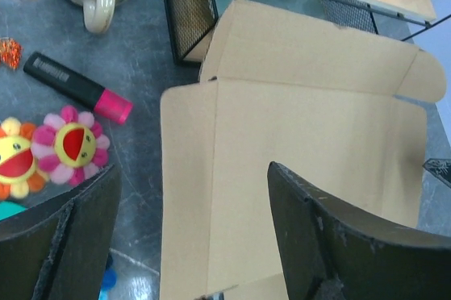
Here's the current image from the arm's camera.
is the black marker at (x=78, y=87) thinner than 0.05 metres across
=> yes
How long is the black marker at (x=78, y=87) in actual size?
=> 0.106 metres
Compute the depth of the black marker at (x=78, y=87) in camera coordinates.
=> 0.304 metres
